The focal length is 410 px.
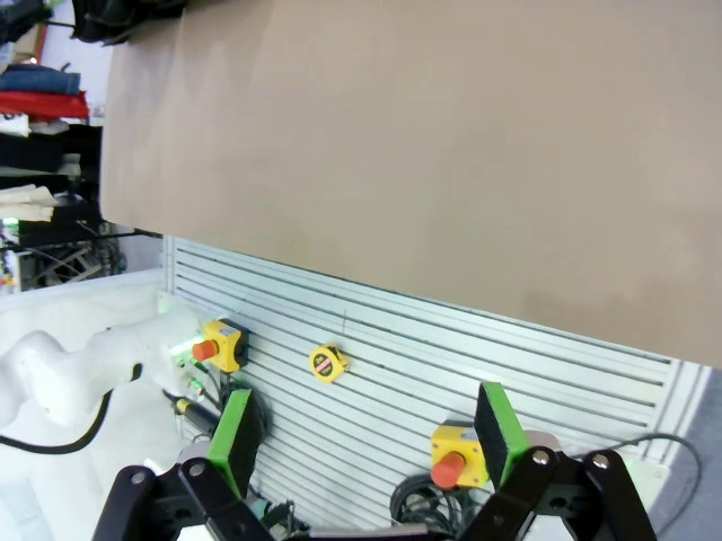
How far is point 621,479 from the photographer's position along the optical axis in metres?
0.089

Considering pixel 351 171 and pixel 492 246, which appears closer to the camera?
pixel 492 246

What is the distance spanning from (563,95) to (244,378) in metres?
0.749

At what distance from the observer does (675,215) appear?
273mm

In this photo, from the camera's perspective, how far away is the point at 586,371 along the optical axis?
45.6cm

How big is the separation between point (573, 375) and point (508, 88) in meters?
0.355

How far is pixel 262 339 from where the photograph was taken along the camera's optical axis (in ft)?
2.484

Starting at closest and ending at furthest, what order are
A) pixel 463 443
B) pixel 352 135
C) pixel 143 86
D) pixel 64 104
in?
pixel 352 135 → pixel 463 443 → pixel 143 86 → pixel 64 104

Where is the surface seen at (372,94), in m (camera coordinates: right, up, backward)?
(0.013, 0.195, -0.406)

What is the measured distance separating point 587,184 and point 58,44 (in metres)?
5.762

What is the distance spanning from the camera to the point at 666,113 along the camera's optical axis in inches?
10.24

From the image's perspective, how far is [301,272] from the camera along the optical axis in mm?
676

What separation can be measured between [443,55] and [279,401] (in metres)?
0.660

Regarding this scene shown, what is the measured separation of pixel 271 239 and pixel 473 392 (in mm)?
345

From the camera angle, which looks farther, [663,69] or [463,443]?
[463,443]

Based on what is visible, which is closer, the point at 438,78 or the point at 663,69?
the point at 663,69

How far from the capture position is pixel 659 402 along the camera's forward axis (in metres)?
0.403

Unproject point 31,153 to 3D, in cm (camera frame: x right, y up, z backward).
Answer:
(-131.1, 49.2, -119.1)

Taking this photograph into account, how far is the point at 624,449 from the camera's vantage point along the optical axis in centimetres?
42.9

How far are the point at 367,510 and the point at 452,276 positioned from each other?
54.0 cm

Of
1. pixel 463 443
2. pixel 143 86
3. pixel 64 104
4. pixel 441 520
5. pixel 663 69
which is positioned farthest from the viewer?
pixel 64 104

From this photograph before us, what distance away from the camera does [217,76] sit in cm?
52.7

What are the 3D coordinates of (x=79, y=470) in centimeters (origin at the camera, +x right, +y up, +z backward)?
(-136.4, -93.7, -149.0)
